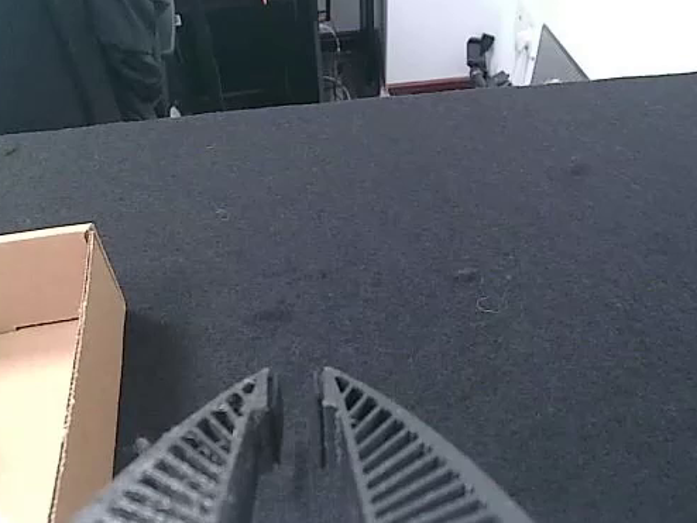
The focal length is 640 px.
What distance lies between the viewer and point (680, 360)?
0.254m

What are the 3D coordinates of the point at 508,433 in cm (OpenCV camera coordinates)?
(5.9, 6.3, 23.4)

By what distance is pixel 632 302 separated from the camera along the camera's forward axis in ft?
0.910

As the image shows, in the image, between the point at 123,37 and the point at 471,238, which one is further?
the point at 123,37

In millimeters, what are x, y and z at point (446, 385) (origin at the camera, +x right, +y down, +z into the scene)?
(39, 49, 251)

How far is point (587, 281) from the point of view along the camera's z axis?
0.944 feet

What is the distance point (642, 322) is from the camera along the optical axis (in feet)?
0.883

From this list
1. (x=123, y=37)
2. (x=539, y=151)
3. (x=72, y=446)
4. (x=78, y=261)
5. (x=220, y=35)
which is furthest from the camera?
(x=220, y=35)

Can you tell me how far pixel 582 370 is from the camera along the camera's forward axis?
0.830 feet

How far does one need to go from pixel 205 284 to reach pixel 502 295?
5.38 inches

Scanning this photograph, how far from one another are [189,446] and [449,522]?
0.043 metres

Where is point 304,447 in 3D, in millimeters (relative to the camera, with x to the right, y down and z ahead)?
(-16, 68, 231)

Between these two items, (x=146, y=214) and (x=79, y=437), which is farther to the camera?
(x=146, y=214)

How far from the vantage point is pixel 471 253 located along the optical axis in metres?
0.305

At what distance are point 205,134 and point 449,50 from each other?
1.144 metres

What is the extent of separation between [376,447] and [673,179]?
294 millimetres

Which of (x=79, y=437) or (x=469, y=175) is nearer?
(x=79, y=437)

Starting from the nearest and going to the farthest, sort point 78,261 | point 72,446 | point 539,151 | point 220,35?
point 72,446, point 78,261, point 539,151, point 220,35

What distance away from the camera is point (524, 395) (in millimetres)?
246

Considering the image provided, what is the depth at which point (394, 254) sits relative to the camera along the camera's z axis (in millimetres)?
307

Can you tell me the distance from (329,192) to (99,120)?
0.457 metres

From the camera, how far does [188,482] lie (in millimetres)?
97

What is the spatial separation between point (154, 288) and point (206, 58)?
3.043ft
